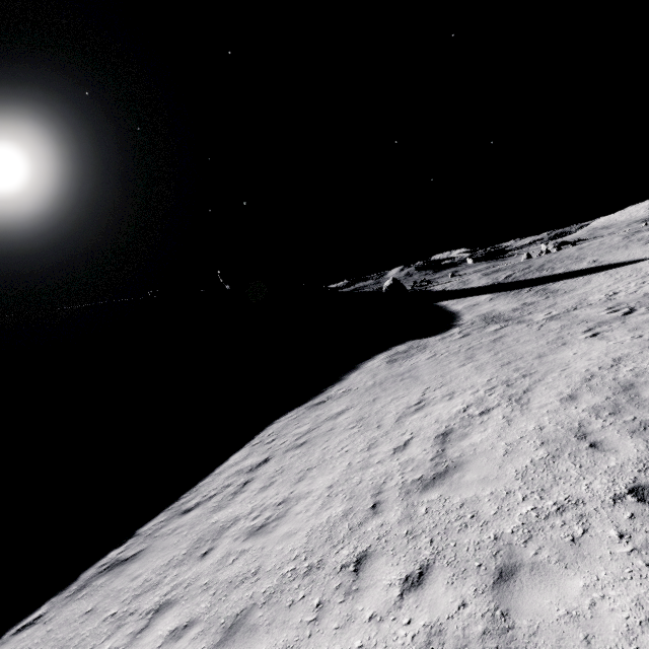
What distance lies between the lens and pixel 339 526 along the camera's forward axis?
6465 millimetres

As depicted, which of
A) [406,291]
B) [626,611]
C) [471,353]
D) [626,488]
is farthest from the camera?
[406,291]

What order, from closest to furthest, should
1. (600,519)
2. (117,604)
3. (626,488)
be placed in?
(600,519) → (626,488) → (117,604)

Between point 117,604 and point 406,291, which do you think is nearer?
point 117,604

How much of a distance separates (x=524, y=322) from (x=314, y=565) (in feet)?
58.0

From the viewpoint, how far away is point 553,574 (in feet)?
12.8

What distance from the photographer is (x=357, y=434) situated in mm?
10703

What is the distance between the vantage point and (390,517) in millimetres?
6113

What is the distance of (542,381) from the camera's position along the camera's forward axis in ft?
30.3

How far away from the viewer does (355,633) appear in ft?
13.8

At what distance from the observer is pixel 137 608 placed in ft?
21.4

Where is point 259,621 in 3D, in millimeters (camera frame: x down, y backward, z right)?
(4595, -5027, -1013)

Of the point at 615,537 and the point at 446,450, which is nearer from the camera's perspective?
the point at 615,537

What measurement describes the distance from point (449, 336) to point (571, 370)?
1230cm

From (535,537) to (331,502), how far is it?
13.8 feet

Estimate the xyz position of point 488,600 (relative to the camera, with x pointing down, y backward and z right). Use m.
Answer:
(3.33, -3.91, 1.97)

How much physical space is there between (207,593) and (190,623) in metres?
0.56

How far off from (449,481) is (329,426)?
20.8ft

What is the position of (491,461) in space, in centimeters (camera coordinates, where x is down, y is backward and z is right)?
(276, -651, 335)

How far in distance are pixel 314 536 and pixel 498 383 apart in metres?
7.21

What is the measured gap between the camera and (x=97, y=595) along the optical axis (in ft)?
24.4

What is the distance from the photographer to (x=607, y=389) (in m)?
7.51

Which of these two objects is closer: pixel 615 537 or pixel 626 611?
pixel 626 611
